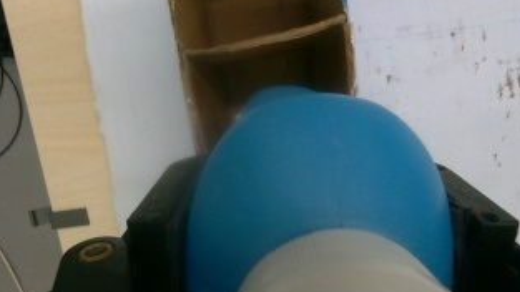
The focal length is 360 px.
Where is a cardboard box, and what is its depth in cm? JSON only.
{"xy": [258, 9], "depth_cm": 36.0}
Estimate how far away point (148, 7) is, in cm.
37.0
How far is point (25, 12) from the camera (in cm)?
38.5
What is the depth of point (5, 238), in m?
1.149
